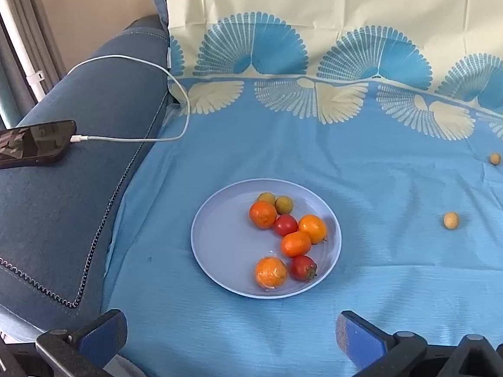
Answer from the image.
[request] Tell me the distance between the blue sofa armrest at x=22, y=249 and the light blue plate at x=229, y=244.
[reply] ~10.3 in
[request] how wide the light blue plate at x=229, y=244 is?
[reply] Probably around 7.8 in.
